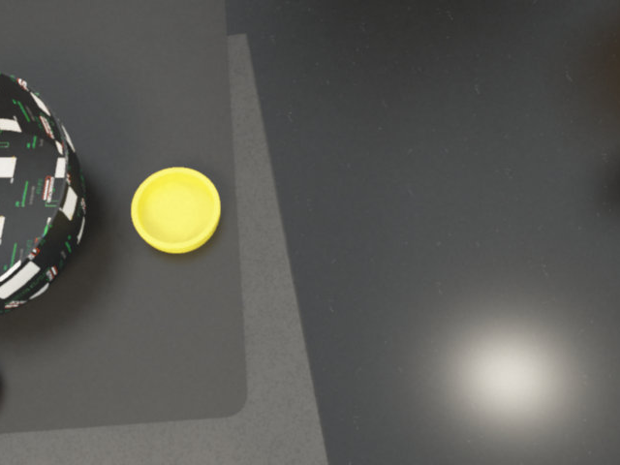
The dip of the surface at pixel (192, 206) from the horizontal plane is 0 degrees.
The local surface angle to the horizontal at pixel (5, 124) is 71 degrees.
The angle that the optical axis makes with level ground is 69 degrees.
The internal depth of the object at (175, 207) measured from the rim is 0.013m.
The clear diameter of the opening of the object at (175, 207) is 0.062m.
